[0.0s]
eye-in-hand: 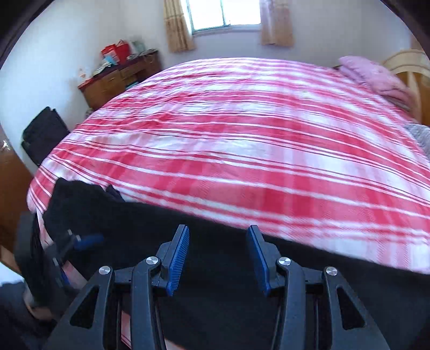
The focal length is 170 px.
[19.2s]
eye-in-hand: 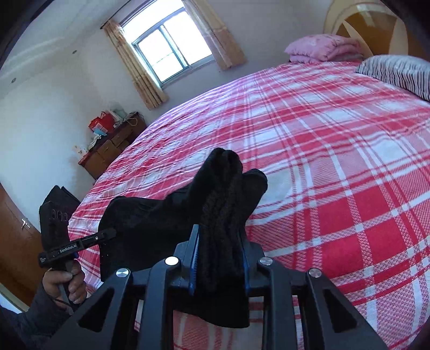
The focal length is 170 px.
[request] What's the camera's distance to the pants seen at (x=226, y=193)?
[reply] 12.4 cm
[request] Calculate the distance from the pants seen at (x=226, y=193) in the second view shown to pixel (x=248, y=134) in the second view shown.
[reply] 26.9 cm
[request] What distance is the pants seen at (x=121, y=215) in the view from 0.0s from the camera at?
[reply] 21.2 cm
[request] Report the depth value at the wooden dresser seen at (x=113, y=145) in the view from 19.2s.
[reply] 189.3 cm
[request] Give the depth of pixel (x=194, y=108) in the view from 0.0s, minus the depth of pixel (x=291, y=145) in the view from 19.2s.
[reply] 18.5 cm
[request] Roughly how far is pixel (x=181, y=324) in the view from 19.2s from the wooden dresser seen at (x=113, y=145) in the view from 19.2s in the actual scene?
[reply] 234.4 cm
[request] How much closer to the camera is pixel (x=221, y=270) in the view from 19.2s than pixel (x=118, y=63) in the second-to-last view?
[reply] 144.6 cm
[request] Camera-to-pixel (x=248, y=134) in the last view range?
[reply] 35.5 cm
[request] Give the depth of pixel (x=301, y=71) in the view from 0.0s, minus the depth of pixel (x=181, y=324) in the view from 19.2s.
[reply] 54.1 cm
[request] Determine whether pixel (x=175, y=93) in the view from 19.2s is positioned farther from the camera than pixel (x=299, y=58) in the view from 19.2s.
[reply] yes
